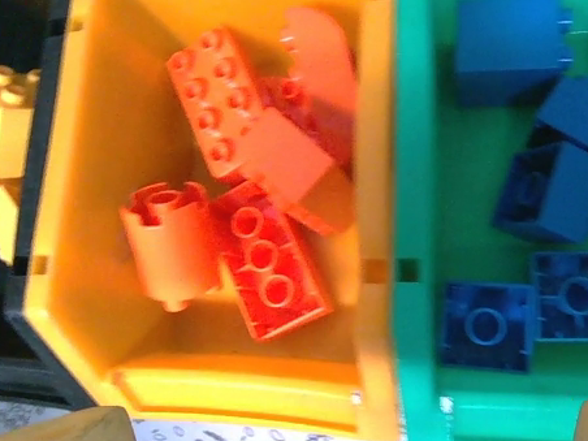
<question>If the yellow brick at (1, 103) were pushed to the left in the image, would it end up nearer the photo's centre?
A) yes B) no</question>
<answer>B)</answer>
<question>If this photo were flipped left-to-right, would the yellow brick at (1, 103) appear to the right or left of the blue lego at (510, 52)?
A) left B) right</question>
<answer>B)</answer>
